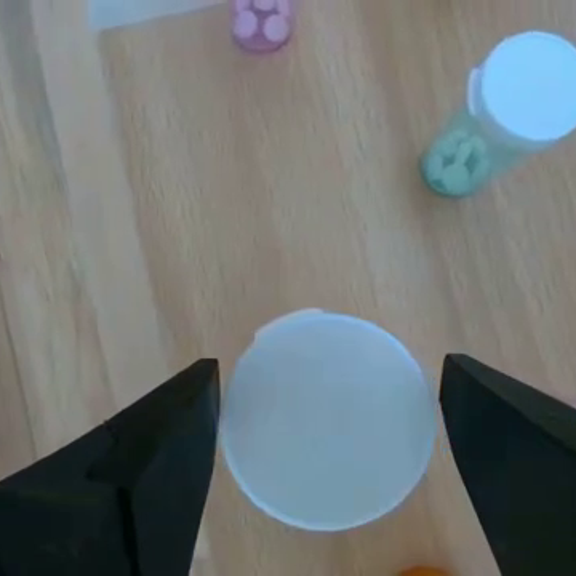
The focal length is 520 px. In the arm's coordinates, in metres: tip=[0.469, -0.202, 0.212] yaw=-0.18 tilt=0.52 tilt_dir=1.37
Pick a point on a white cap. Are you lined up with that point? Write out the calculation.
White cap: pixel (325, 420)
Going straight down, the gripper lands at: (333, 380)
Error right in the picture ≈ -0.004 m
Error up in the picture ≈ -0.007 m
Picture right, in the arm's axes = (cos(yaw), sin(yaw)) = (cos(-0.18), sin(-0.18)) = (0.984, -0.179)
Picture up, in the arm's axes = (-sin(yaw), cos(yaw)) = (0.179, 0.984)
Move = error right × picture right + error up × picture up = -0.004 × (0.984, -0.179) + (-0.007) × (0.179, 0.984) = (-0.005, -0.006) m
New position = tip + move = (0.469, -0.202) + (-0.005, -0.006) = (0.464, -0.208) m
Length of the move = √((-0.005)² + (-0.006)²) = 0.008 m
Lined up (within 0.02 m)? 0.008 < 0.02, so yes
